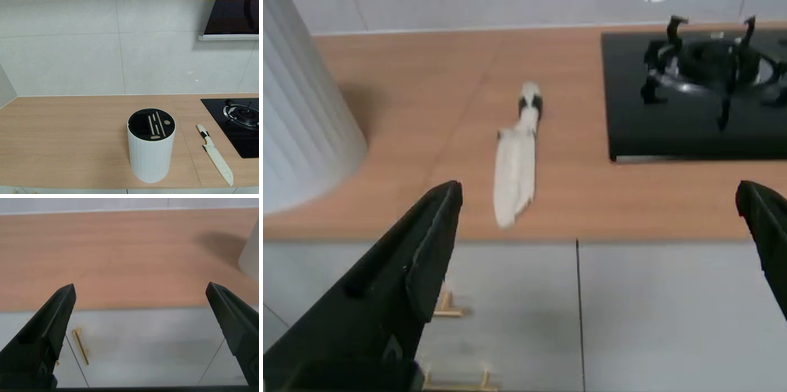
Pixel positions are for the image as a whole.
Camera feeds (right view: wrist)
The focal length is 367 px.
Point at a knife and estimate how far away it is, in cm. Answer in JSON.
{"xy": [515, 171], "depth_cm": 33.8}
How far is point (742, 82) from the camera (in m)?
0.466
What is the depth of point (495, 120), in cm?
42.6
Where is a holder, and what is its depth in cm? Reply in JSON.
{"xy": [273, 109], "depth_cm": 31.4}
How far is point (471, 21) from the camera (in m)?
0.759
